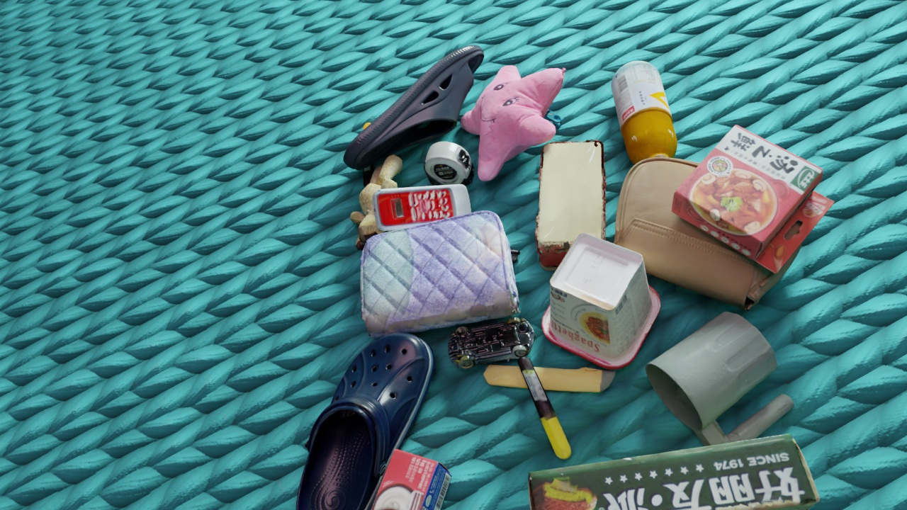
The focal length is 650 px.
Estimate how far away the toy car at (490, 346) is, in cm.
77.9
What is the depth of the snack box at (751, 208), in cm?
68.8
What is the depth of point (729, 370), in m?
0.634
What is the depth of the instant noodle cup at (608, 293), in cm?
72.8
